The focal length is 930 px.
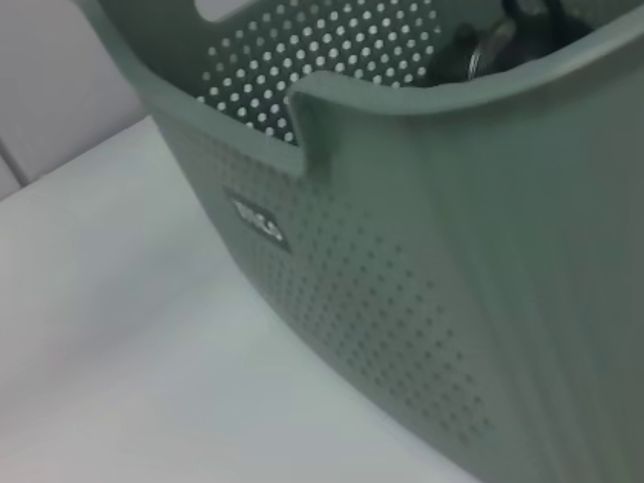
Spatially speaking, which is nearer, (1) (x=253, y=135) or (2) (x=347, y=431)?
(1) (x=253, y=135)

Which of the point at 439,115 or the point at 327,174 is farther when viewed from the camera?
the point at 327,174

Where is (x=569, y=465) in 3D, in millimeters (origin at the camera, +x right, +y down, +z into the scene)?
(75, 68, 285)

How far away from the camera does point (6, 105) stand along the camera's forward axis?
0.770m

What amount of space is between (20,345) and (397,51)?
29.7cm

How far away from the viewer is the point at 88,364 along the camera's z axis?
542mm

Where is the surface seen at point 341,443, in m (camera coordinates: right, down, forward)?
(0.009, 0.089, 0.415)

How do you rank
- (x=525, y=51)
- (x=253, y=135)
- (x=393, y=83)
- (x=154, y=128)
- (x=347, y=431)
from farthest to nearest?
(x=154, y=128) → (x=393, y=83) → (x=525, y=51) → (x=347, y=431) → (x=253, y=135)

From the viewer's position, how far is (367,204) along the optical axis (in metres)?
0.270

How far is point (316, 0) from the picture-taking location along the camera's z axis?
1.765 feet

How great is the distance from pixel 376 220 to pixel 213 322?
10.60 inches

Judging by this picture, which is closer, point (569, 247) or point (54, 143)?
point (569, 247)

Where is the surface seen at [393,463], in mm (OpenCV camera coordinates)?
(30, 93, 394)

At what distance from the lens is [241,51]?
52.7cm

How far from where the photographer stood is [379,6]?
21.81 inches

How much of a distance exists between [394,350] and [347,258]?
4.1 centimetres

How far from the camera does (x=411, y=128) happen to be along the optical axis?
21.9 cm

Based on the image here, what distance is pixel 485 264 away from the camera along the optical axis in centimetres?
24.1

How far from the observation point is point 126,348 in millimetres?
540

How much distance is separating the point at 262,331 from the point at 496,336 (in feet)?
0.838

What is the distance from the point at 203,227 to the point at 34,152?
25.0cm

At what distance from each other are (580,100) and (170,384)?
1.116ft

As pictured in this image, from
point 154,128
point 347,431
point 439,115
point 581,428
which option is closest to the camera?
point 439,115
